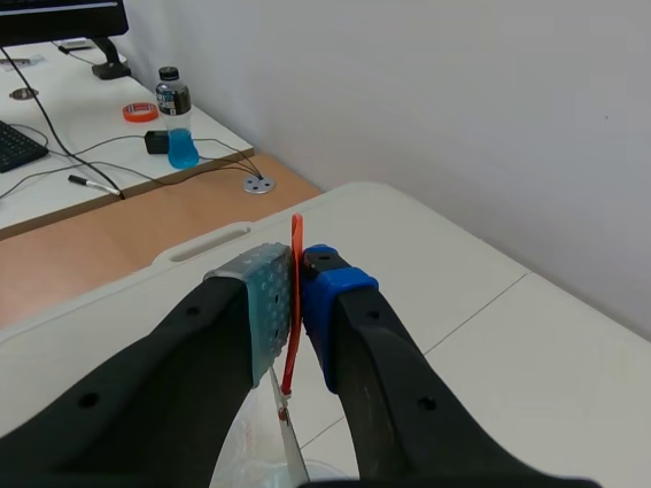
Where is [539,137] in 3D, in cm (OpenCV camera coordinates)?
(29.2, -14.6, 60.4)

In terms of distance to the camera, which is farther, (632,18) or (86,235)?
(86,235)

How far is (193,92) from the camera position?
4.352 feet

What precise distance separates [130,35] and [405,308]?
1.47 m

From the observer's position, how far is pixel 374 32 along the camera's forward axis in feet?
2.44

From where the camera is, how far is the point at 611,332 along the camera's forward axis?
46.1cm

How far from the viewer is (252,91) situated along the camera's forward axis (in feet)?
3.57

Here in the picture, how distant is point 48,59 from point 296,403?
169.1cm

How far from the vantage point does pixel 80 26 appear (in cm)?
122.4

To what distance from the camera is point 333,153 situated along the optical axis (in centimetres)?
95.4

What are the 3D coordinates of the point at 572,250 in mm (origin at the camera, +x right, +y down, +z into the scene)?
(355, 10, 630)

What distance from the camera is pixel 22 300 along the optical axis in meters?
0.75

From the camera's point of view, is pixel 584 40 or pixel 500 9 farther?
pixel 500 9

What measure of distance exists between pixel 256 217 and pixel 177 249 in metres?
0.41

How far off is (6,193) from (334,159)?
0.69m

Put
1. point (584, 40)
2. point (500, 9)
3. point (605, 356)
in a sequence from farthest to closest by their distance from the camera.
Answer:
point (500, 9), point (584, 40), point (605, 356)

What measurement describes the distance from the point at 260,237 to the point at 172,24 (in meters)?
0.98

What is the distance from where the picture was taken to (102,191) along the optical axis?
0.97m

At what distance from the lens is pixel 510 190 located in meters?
0.67

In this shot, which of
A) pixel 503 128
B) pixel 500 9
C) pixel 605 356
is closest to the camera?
pixel 605 356

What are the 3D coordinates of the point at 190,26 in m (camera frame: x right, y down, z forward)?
(-0.354, -0.568, 1.188)

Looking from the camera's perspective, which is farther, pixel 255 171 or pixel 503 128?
pixel 255 171

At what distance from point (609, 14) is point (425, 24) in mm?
254
